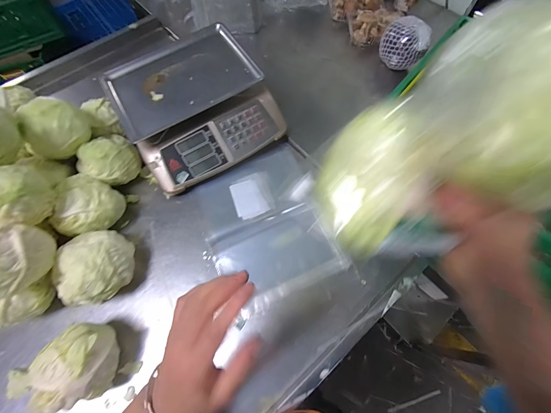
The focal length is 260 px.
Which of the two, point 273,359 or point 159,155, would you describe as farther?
point 159,155

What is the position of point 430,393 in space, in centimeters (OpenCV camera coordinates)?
(66.3, 80.1, 109.9)

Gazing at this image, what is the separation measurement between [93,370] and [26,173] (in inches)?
13.92

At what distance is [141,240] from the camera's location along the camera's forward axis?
58.8 cm

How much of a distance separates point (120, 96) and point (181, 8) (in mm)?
582

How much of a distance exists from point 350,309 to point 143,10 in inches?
48.20

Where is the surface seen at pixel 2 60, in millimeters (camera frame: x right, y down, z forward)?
(-1558, -836, 1467)

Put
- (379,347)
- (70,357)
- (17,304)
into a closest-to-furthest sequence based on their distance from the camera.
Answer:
1. (70,357)
2. (17,304)
3. (379,347)

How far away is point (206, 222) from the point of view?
1.966ft

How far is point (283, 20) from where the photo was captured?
967 millimetres

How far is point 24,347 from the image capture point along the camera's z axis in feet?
1.678

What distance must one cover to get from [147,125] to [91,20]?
235.2 cm

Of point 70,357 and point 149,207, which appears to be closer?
point 70,357

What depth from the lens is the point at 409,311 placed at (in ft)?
3.526

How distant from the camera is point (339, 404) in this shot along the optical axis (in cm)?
113.2

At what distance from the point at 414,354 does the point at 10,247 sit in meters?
1.424

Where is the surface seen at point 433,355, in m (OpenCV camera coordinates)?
(0.696, 0.661, 1.137)

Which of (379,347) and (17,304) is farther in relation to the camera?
(379,347)

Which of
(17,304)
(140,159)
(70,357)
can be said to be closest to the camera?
(70,357)

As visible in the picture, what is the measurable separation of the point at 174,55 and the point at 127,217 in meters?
0.426

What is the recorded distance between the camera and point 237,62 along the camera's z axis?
0.623 m

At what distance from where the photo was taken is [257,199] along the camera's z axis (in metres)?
0.611

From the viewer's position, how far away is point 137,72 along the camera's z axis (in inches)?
25.08
